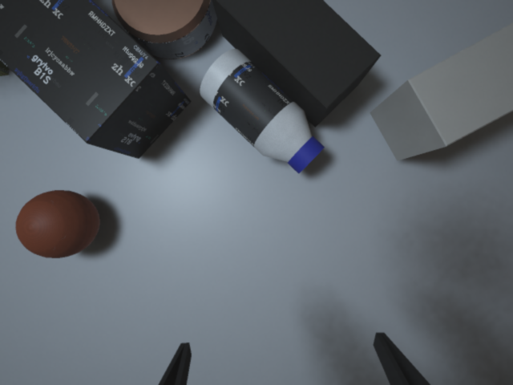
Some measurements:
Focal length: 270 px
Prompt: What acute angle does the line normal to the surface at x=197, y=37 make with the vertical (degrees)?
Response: 90

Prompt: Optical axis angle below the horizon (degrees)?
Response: 87

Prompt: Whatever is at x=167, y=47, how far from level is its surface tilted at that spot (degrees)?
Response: 90

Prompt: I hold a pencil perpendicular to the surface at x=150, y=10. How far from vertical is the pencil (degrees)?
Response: 0

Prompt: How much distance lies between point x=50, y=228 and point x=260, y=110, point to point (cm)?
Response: 17.9

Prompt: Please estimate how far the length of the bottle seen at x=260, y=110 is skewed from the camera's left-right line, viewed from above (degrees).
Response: 44

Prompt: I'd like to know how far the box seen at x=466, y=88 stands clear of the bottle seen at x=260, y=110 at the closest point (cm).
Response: 5.7

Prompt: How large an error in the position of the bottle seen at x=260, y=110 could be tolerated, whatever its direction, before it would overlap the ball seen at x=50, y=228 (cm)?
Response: 13.1

